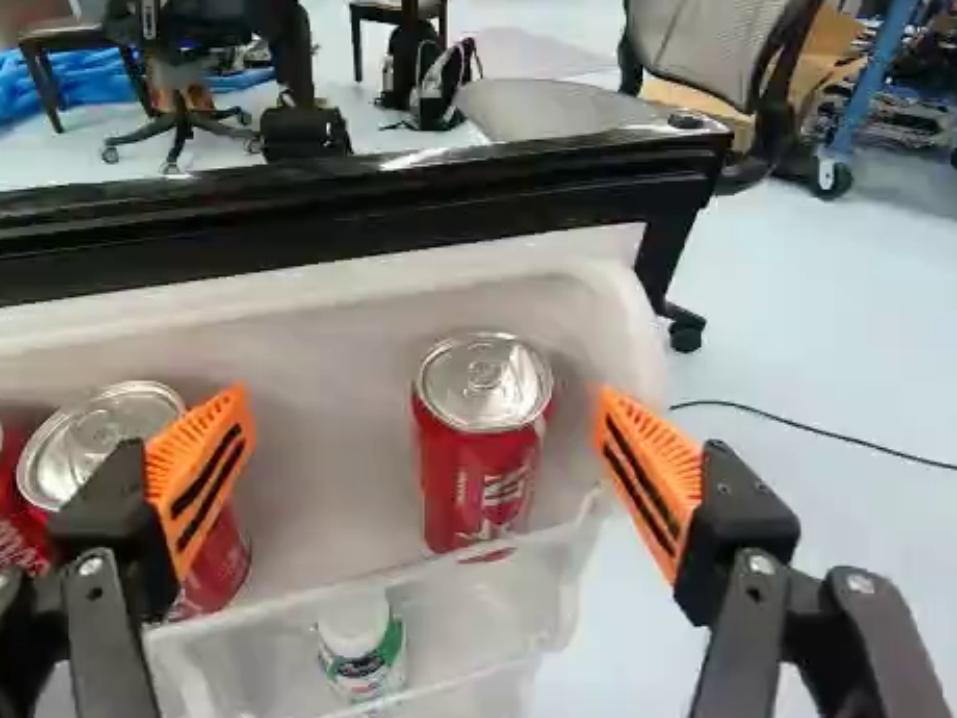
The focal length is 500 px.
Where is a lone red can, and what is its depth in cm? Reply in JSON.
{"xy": [479, 467], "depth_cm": 18.7}
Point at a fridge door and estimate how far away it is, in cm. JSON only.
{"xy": [340, 338], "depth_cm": 20.3}
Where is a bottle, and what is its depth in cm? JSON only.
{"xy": [360, 650], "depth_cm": 27.8}
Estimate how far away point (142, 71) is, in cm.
252.6
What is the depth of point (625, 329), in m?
0.191
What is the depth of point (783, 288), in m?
1.447
